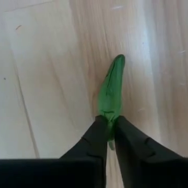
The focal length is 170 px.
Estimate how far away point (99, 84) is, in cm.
11.2
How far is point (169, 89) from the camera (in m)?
0.111
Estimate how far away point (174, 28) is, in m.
0.104
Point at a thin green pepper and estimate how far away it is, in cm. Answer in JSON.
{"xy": [113, 85], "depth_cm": 10.4}
